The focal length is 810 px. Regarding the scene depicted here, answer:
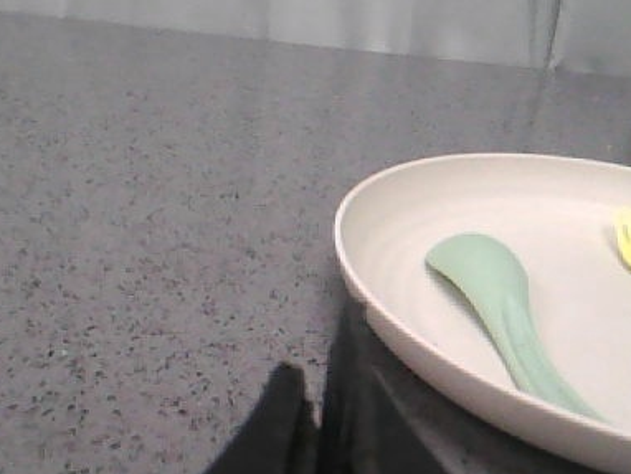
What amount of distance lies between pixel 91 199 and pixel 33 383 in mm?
147

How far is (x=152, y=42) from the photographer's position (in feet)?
2.257

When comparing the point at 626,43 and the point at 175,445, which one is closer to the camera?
the point at 175,445

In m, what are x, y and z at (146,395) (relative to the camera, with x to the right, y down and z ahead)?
(-0.052, 0.049, 0.251)

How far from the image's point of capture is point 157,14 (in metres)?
0.733

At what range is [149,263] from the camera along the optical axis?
32.9 cm

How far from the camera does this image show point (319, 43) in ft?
2.460

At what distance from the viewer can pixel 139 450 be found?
0.229 meters

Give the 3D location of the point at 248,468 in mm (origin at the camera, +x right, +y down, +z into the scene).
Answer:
(-7, 25, 89)

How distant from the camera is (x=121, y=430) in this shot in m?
0.236

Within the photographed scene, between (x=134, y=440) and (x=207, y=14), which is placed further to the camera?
(x=207, y=14)

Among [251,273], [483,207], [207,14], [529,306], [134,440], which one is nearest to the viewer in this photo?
[134,440]

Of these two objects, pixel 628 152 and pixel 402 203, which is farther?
pixel 628 152

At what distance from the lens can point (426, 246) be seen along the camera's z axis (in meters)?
0.353

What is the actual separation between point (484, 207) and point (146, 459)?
0.220 meters

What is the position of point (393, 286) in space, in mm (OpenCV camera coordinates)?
(31, 20, 318)

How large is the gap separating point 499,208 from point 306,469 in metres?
0.305

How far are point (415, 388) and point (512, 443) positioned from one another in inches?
1.42

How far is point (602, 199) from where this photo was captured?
0.405 metres

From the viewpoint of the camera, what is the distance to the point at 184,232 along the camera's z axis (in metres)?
0.360

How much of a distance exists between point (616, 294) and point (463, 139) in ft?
0.696

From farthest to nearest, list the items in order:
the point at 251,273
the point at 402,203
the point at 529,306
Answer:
the point at 402,203
the point at 251,273
the point at 529,306

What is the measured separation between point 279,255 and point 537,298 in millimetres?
109
